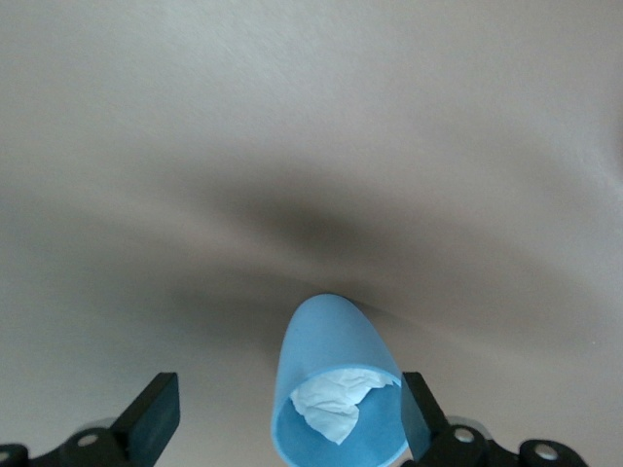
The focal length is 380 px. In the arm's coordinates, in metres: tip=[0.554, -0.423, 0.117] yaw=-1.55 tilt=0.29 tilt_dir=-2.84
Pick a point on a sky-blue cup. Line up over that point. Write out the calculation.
Sky-blue cup: at (329, 335)
Spot straight below the gripper: (286, 262)
Gap right in the picture ≈ 0.023 m
Gap up in the picture ≈ -0.015 m
Picture right, in the arm's axes = (cos(yaw), sin(yaw)) = (cos(-1.55), sin(-1.55)) = (0.021, -1.000)
Picture up, in the arm's axes = (-sin(yaw), cos(yaw)) = (1.000, 0.021)
Move = gap right × picture right + gap up × picture up = 0.023 × (0.021, -1.000) + (-0.015) × (1.000, 0.021) = (-0.015, -0.023) m
Target = tip + move = (0.554, -0.423) + (-0.015, -0.023) = (0.539, -0.446) m
Distance to move = √((-0.015)² + (-0.023)²) = 0.027 m
Lined up to begin with (within 0.02 m)? 0.027 ≥ 0.02, so no
